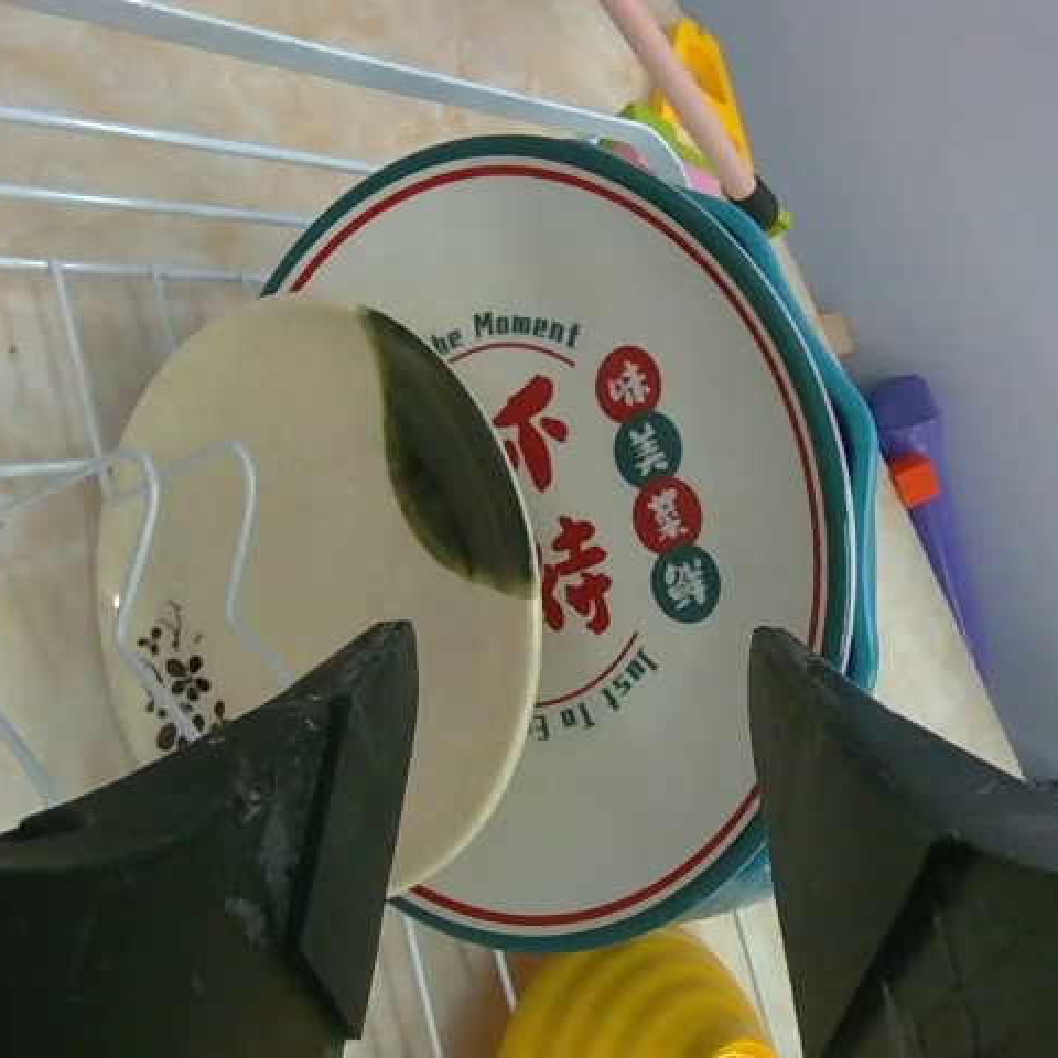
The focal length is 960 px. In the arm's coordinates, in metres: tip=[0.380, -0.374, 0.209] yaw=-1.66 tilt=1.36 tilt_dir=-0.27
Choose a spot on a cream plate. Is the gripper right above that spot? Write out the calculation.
Cream plate: at (386, 541)
Spot straight below the gripper: (163, 794)
Offset right in the picture ≈ 0.007 m
Offset up in the picture ≈ 0.047 m
Picture right, in the arm's axes = (cos(yaw), sin(yaw)) = (cos(-1.66), sin(-1.66)) = (-0.089, -0.996)
Picture up, in the arm's axes = (-sin(yaw), cos(yaw)) = (0.996, -0.089)
Move = offset right × picture right + offset up × picture up = 0.007 × (-0.089, -0.996) + 0.047 × (0.996, -0.089) = (0.046, -0.011) m
Target = tip + move = (0.380, -0.374) + (0.046, -0.011) = (0.426, -0.385) m
Distance to move = √(0.046² + (-0.011)²) = 0.047 m
Lined up (within 0.02 m)? 0.047 ≥ 0.02, so no
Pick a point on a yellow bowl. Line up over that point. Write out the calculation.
Yellow bowl: at (640, 997)
Spot straight below the gripper: (163, 794)
Offset right in the picture ≈ 0.145 m
Offset up in the picture ≈ -0.055 m
Picture right, in the arm's axes = (cos(yaw), sin(yaw)) = (cos(-1.66), sin(-1.66)) = (-0.089, -0.996)
Picture up, in the arm's axes = (-sin(yaw), cos(yaw)) = (0.996, -0.089)
Move = offset right × picture right + offset up × picture up = 0.145 × (-0.089, -0.996) + (-0.055) × (0.996, -0.089) = (-0.068, -0.140) m
Target = tip + move = (0.380, -0.374) + (-0.068, -0.140) = (0.312, -0.514) m
Distance to move = √((-0.068)² + (-0.140)²) = 0.156 m
Lined up to begin with (within 0.02 m)? 0.156 ≥ 0.02, so no
